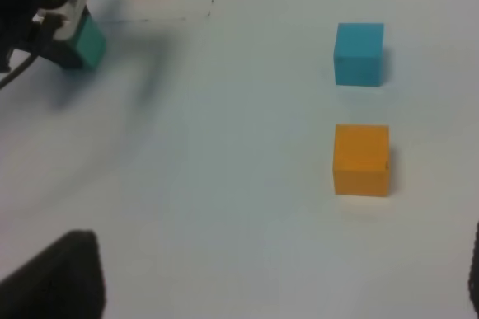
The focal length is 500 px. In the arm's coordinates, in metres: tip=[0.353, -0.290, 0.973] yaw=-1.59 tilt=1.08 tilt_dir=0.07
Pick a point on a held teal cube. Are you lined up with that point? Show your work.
Held teal cube: pixel (83, 43)
Going straight down, the gripper lands: below the picture
Gap right in the picture ≈ -0.203 m
Gap up in the picture ≈ 0.305 m
Picture right, in the arm's axes = (cos(yaw), sin(yaw)) = (cos(-1.59), sin(-1.59)) = (-0.019, -1.000)
Picture up, in the arm's axes = (-sin(yaw), cos(yaw)) = (1.000, -0.019)
Move = gap right · picture right + gap up · picture up = -0.203 · (-0.019, -1.000) + 0.305 · (1.000, -0.019) = (0.309, 0.197) m
Goal = tip + move = (0.353, -0.290) + (0.309, 0.197) = (0.662, -0.093) m
Distance to move = √(0.309² + 0.197²) = 0.366 m
Lined up (within 0.02 m)? 0.366 ≥ 0.02, so no
